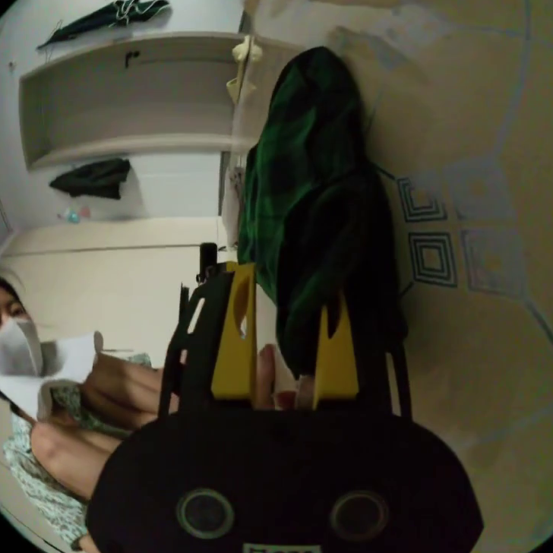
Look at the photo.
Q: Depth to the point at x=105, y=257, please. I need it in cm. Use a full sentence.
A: The z-distance from the camera to the point at x=105, y=257 is 155.4 cm.
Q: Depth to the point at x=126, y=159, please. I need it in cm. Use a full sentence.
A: The z-distance from the camera to the point at x=126, y=159 is 153.4 cm.
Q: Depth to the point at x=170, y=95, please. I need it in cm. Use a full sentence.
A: The z-distance from the camera to the point at x=170, y=95 is 147.4 cm.
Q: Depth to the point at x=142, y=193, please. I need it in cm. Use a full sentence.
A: The z-distance from the camera to the point at x=142, y=193 is 184.8 cm.
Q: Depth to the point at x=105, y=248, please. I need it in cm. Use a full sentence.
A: The z-distance from the camera to the point at x=105, y=248 is 162.1 cm.
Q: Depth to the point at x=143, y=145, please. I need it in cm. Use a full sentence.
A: The z-distance from the camera to the point at x=143, y=145 is 153.4 cm.
